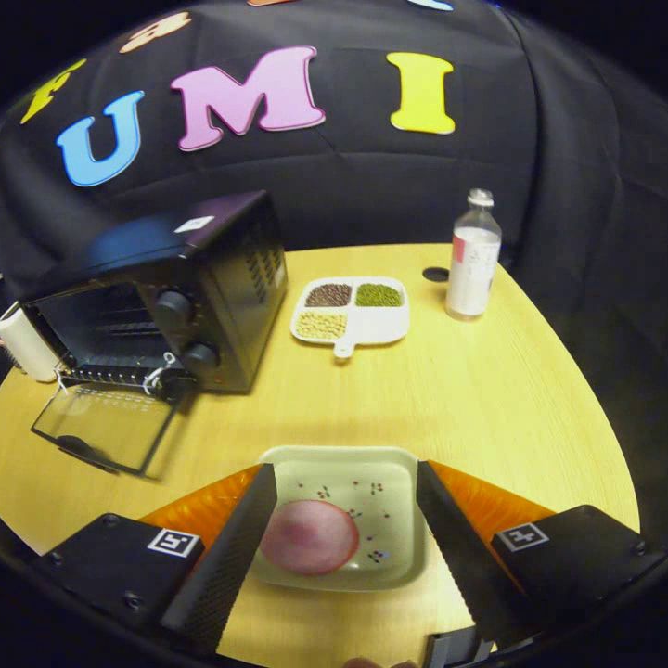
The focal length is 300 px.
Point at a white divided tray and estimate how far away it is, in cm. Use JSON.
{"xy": [379, 322], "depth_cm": 37.9}
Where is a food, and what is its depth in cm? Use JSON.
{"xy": [309, 537], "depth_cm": 18.7}
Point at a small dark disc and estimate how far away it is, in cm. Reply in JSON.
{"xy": [435, 274], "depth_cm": 47.7}
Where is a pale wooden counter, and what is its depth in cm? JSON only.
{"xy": [481, 398], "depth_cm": 28.8}
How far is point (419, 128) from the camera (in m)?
0.517
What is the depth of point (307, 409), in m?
0.305
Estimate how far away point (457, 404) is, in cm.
28.8
